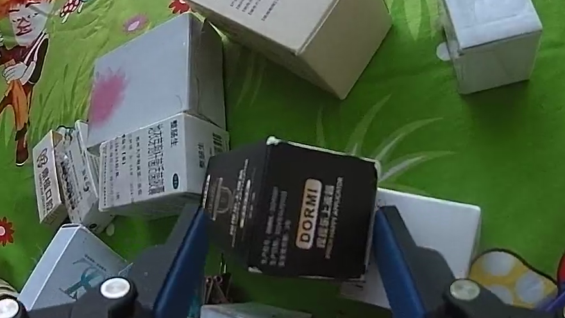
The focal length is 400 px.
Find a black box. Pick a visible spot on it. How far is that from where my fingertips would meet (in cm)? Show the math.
Where the fingertips would meet: at (294, 219), depth ≈ 12.9 cm
Black box: at (291, 209), depth ≈ 10.3 cm
Ahead = object depth - fingertip depth = 10.3 - 12.9 = -2.6 cm
Right of the fingertips ≈ -0.1 cm
Down from the fingertips ≈ -1.0 cm
Straight-line distance = √(ahead² + right² + down²) = √((-2.6)² + (-0.1)² + (-1.0)²) = 2.8 cm
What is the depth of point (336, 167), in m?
0.109
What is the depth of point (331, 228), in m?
0.106
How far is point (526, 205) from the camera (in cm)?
14.0
